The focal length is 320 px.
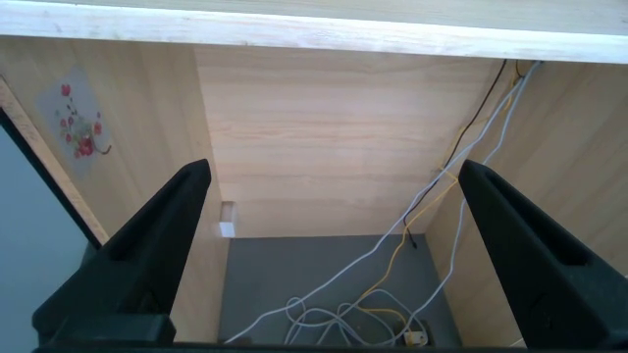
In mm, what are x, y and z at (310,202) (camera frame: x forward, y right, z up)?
(1021, -1, -44)

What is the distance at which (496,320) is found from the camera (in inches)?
33.27

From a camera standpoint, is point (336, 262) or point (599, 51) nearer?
point (599, 51)

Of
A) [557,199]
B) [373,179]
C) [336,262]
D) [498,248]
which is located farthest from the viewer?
[336,262]

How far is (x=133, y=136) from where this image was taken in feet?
1.357

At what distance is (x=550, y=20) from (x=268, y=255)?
977mm

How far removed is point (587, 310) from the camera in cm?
7.2

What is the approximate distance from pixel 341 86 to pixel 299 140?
0.582 feet

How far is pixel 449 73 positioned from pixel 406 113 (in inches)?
5.10

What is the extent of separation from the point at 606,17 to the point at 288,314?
951mm

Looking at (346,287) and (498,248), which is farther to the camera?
(346,287)

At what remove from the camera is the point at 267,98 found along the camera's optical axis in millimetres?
730

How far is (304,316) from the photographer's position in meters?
0.990

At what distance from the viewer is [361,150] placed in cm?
87.8

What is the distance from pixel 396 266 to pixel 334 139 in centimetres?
52.6

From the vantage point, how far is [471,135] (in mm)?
856

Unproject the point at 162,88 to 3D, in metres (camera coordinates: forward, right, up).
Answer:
(0.491, -0.224, 0.151)

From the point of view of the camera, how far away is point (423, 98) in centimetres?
77.2

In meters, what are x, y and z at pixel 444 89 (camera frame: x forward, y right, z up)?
(0.759, 0.312, 0.232)

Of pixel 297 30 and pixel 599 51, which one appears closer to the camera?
pixel 297 30

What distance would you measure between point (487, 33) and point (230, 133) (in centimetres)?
66.4

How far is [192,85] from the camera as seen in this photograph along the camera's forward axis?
63.7cm

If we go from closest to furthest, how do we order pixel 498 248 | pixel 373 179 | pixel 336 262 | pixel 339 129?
pixel 498 248
pixel 339 129
pixel 373 179
pixel 336 262
